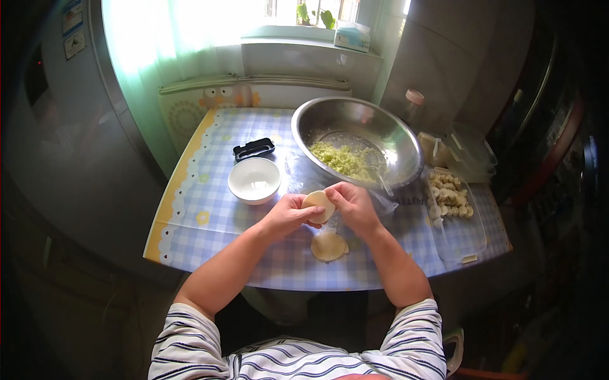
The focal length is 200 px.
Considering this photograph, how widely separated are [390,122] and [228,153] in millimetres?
474

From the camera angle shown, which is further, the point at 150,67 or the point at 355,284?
the point at 150,67

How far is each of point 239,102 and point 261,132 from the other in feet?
0.655

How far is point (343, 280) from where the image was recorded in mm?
342

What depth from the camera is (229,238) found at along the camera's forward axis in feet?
1.247

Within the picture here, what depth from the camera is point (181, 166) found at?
0.473 metres

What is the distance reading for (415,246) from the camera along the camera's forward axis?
0.391 metres

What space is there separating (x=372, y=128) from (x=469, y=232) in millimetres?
453

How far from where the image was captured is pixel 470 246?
1.264 feet

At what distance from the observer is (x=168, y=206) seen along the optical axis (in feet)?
1.307

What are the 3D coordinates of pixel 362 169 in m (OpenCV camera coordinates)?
(0.159, -0.037, 0.475)

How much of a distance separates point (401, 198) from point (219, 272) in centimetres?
45.3

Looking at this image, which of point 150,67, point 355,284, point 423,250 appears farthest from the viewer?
point 150,67

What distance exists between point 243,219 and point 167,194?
0.225 m

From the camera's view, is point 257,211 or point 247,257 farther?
point 257,211

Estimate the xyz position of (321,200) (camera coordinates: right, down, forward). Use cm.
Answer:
(4.0, 3.0, 35.5)

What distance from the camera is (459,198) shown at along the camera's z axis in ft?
1.471

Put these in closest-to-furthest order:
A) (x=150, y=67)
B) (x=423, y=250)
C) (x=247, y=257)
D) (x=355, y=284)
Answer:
(x=247, y=257), (x=355, y=284), (x=423, y=250), (x=150, y=67)

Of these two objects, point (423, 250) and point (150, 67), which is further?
point (150, 67)

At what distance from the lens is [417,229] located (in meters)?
0.420

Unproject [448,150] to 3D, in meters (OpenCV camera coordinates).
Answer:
(0.507, -0.116, 0.515)

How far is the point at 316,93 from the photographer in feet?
2.034

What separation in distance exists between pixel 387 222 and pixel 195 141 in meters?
0.590
